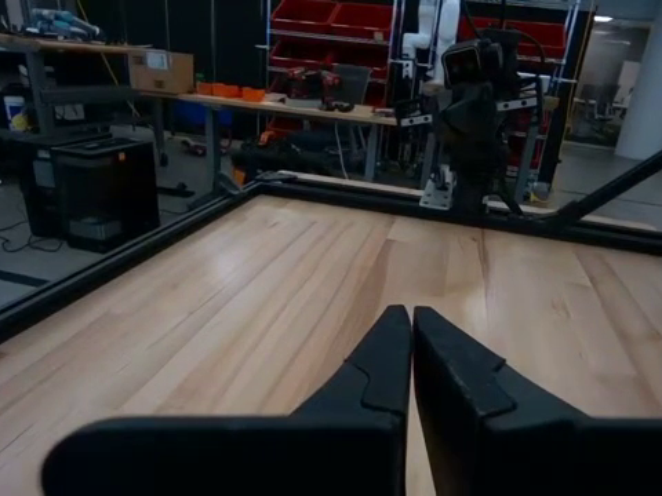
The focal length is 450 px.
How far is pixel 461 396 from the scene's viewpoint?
6.6 cm

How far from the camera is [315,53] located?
10.121ft

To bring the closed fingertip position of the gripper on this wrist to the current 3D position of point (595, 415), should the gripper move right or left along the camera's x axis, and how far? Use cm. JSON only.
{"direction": "right", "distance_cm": 18.3}

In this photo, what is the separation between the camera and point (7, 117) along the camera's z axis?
119.53 inches

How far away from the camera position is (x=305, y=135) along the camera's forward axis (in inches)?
108.96

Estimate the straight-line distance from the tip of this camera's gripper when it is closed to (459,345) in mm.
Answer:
27

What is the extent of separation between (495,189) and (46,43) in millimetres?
2882

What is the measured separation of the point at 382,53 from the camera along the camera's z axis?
293.7 centimetres

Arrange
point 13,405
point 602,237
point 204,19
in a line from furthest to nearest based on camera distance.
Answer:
point 204,19 → point 602,237 → point 13,405

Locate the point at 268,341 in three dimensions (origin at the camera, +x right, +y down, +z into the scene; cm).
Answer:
(-5.4, 8.2, 39.9)

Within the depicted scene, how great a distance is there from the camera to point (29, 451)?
0.935 feet

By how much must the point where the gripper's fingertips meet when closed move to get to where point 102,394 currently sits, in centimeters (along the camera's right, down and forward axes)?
(-18.2, 8.4, 22.4)

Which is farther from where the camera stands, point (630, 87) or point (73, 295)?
point (630, 87)

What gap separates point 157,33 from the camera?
3367 millimetres

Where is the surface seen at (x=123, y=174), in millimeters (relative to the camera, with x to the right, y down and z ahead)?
(-980, -351, 2239)

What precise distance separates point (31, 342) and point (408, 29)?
2952 mm

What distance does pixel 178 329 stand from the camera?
0.409m

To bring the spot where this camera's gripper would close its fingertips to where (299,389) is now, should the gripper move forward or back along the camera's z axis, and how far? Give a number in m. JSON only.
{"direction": "forward", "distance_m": 0.235}

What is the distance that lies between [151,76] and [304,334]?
2.665m

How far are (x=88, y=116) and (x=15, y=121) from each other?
497 mm

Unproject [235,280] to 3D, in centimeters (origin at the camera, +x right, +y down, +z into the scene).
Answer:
(-10.3, 3.5, 50.1)

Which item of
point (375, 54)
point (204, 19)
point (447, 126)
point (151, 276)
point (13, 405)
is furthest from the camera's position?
point (204, 19)

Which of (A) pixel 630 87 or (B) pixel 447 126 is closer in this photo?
(B) pixel 447 126

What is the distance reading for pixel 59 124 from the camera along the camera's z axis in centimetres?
303.7

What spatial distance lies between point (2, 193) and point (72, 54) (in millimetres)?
974

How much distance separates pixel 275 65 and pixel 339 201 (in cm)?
259.0

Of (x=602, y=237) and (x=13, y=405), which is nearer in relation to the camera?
(x=13, y=405)
